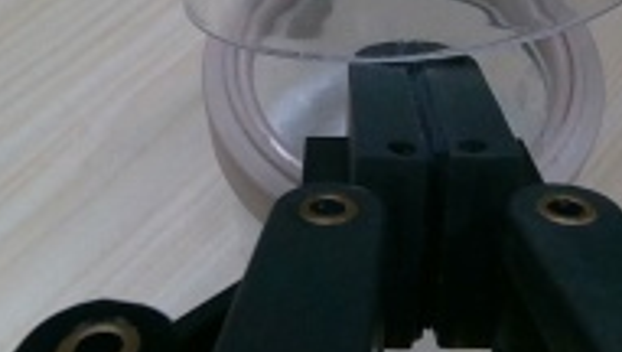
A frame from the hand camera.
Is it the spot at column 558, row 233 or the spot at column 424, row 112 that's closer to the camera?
The spot at column 558, row 233
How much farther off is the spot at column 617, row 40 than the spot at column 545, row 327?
19.0 cm
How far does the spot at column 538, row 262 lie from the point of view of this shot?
6.7 cm
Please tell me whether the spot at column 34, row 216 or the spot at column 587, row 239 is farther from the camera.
The spot at column 34, row 216
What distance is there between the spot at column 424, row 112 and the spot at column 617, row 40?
19.6 cm
